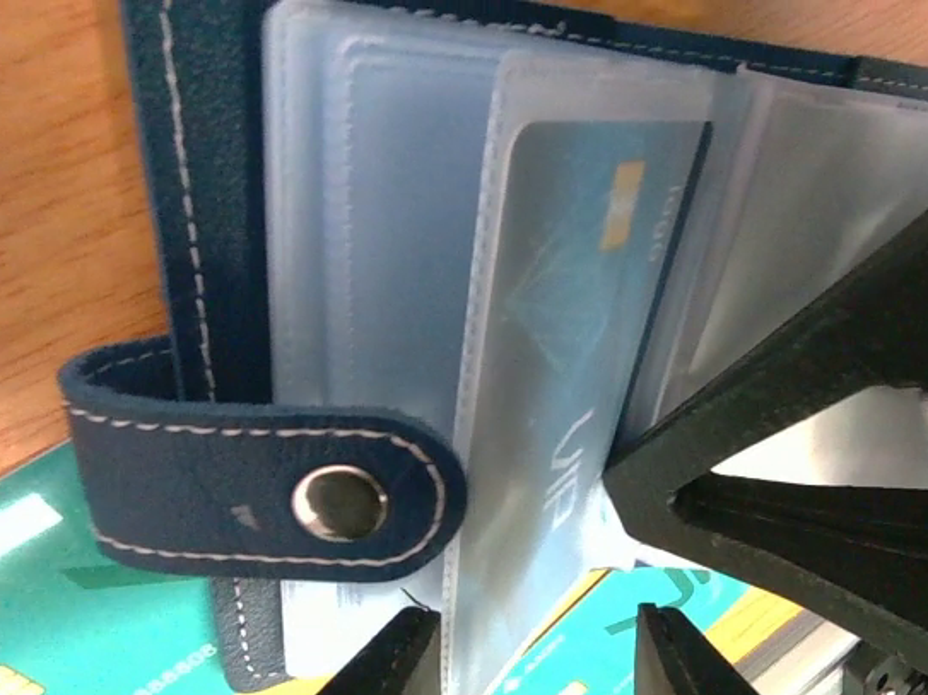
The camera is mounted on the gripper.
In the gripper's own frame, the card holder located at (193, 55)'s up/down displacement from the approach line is 0.075 m up.
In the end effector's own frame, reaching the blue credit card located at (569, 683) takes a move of 0.007 m to the right, 0.063 m down and 0.048 m forward.
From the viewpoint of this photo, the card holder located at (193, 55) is 0.066 m away.
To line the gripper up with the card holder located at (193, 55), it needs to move 0.035 m to the left.
